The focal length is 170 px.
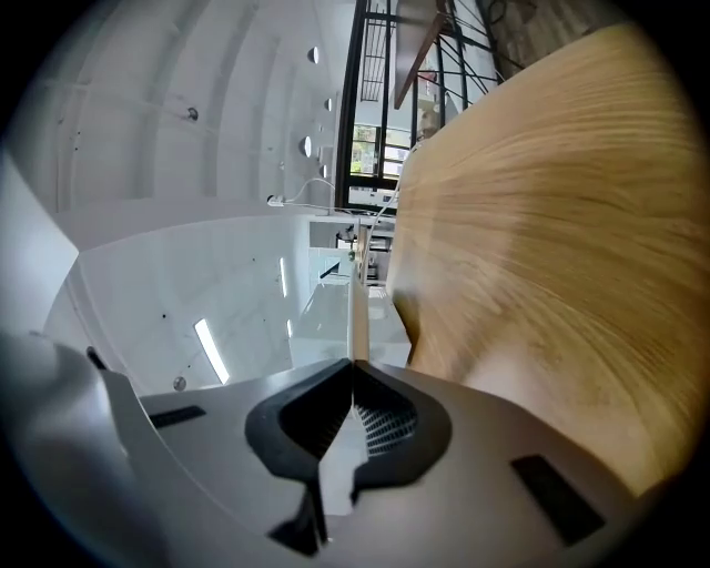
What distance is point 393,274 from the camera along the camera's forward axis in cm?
55.8

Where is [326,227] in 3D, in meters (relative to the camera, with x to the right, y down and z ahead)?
(-1.005, -1.832, 5.519)

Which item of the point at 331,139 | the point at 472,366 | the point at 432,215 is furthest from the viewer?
the point at 331,139

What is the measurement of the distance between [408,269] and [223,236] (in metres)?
4.010

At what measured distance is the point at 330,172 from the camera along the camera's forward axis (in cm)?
589.4

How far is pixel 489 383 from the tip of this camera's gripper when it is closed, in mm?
157

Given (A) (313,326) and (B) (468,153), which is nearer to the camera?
(B) (468,153)

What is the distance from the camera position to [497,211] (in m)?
0.138

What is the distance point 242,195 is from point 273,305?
375.6cm

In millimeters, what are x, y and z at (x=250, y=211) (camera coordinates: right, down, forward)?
(-1257, -835, 1712)

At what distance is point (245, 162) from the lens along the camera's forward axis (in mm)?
2956

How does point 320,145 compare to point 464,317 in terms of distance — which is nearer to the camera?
point 464,317

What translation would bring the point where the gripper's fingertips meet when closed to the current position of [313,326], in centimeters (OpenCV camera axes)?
(-8.3, 4.2, 23.6)

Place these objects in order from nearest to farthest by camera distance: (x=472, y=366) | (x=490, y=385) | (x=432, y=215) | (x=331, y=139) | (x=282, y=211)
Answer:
(x=490, y=385) → (x=472, y=366) → (x=432, y=215) → (x=282, y=211) → (x=331, y=139)

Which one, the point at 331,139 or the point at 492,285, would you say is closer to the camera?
the point at 492,285

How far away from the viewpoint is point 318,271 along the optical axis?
18.169 feet

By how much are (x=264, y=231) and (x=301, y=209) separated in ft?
5.963

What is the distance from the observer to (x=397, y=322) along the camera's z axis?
384 millimetres

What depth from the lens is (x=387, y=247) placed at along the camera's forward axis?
4.066 m

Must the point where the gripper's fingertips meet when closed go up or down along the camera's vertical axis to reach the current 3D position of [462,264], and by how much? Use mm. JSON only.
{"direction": "up", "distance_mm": 76}

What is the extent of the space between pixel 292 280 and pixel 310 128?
5.646 metres

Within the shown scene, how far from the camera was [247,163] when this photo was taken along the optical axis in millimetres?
3038

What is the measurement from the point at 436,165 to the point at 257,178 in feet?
16.013

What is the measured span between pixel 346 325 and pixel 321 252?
17.183 feet

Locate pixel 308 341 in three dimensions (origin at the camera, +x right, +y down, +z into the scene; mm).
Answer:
(-90, 113, 303)

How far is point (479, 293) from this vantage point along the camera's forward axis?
167 millimetres

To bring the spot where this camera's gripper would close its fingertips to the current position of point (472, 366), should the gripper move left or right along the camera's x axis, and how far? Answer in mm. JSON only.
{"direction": "right", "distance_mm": 144}
